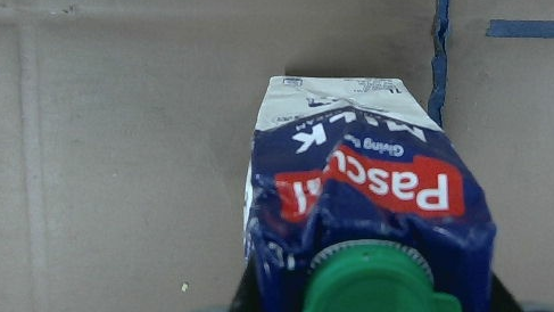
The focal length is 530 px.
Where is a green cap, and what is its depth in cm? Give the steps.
Position in the image: (371, 301)
Endpoints: (305, 300), (456, 300)
Size in pixels = 456 − 305 = 151 px
Actual size ≈ 3.4 cm
Depth = focal length × actual size ÷ size in pixels = 530 × 3.4 ÷ 151 = 11.9 cm
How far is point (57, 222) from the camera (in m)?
0.313
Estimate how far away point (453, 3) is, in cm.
30.6
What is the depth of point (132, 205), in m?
0.314
